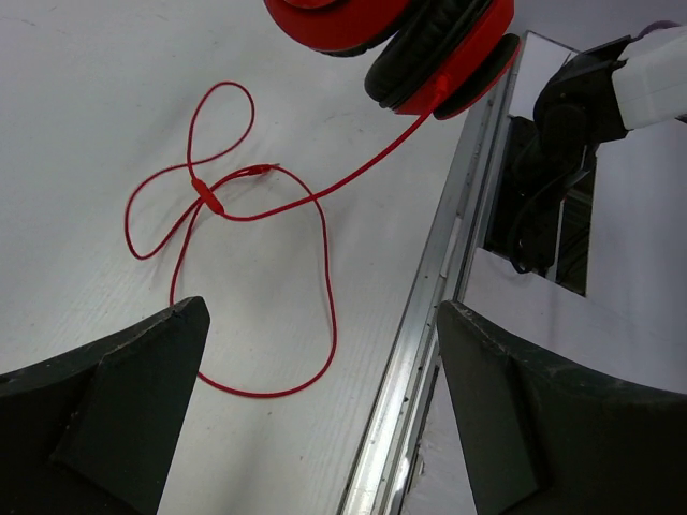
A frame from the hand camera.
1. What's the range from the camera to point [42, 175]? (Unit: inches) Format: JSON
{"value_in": 14.2}
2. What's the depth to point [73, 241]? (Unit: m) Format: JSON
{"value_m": 0.338}
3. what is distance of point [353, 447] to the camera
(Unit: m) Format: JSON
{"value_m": 0.307}
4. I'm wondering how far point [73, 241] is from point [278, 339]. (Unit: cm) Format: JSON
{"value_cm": 18.4}
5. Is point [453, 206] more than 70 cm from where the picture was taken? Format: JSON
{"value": false}
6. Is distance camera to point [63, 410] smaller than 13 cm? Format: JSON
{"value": true}
